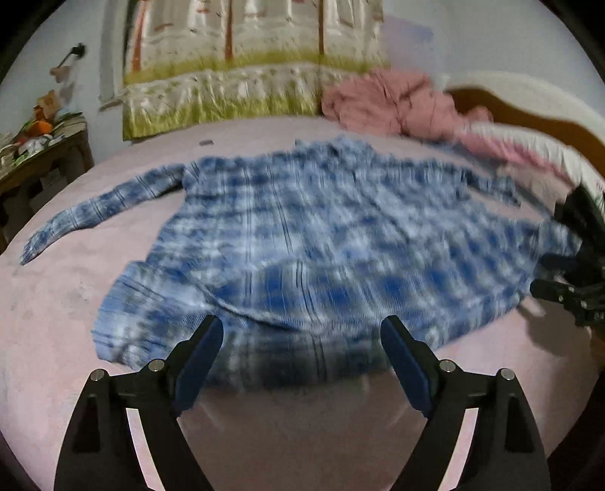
Prompt: depth of the point at (334, 57) relative to the point at (369, 147), how much more
(a) 12 inches
(b) 18 inches
(c) 38 inches
(d) 26 inches
Response: (b)

Prompt: Depth estimate for the point at (150, 126), please.
(a) 8 inches
(b) 4 inches
(c) 37 inches
(d) 18 inches
Response: (c)

Prompt: Tell me how far into the scene the point at (326, 402) sits, measured from the camera.
(a) 5 inches
(b) 10 inches
Response: (a)

Prompt: distance the point at (326, 402) and the point at (300, 426)
Answer in inches. Round it.
Response: 1 inch.

Prompt: Report the depth value at the point at (322, 71).
(a) 40 inches
(b) 26 inches
Response: (a)

Prompt: What's the range from the camera to the point at (300, 426)?
(a) 19 inches
(b) 12 inches
(c) 8 inches
(d) 5 inches
Response: (d)

